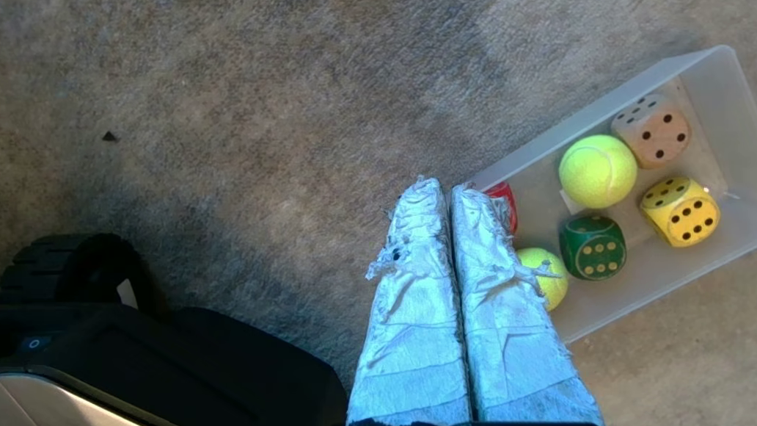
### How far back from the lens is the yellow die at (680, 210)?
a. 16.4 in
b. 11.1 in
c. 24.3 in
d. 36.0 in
a. 16.4 in

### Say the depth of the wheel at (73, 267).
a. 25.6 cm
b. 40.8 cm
b. 40.8 cm

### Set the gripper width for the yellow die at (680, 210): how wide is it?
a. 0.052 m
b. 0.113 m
a. 0.052 m

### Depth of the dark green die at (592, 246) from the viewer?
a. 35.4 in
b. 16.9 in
b. 16.9 in

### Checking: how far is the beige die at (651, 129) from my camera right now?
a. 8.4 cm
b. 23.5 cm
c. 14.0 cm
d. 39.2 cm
d. 39.2 cm

